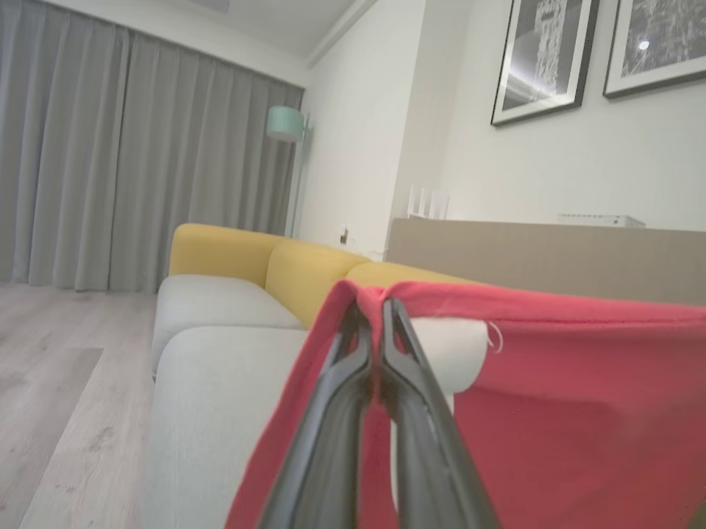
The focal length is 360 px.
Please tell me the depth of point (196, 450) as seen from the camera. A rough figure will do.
0.6 m
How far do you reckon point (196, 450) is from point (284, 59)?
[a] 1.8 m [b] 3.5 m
[b] 3.5 m
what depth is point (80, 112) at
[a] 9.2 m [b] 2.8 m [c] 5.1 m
[b] 2.8 m
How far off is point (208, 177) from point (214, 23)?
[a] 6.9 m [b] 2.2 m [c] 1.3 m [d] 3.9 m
[c] 1.3 m
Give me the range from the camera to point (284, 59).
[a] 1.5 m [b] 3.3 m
[b] 3.3 m
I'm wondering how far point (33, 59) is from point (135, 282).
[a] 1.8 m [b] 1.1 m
[a] 1.8 m
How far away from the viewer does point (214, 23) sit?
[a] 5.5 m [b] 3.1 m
[b] 3.1 m
